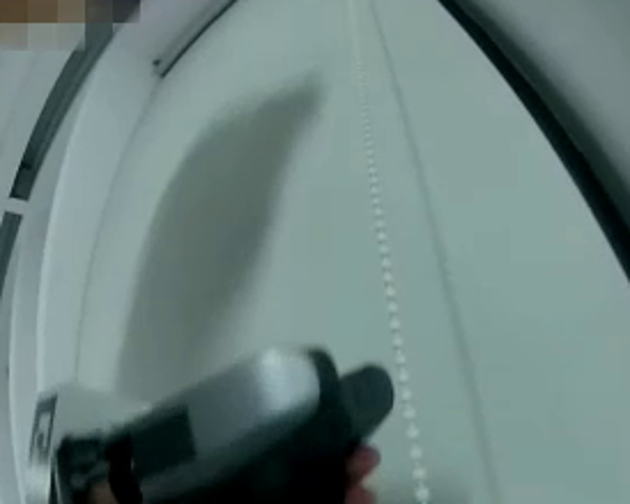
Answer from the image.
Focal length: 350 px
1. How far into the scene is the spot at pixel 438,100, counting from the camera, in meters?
approx. 0.339 meters
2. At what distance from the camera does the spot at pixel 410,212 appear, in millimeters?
approx. 295 millimeters
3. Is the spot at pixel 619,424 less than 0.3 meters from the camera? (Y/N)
Y
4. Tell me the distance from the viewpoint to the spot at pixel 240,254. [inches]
approx. 16.0 inches
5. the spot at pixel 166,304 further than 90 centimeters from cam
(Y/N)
N
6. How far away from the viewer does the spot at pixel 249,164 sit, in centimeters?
approx. 47.3 centimeters
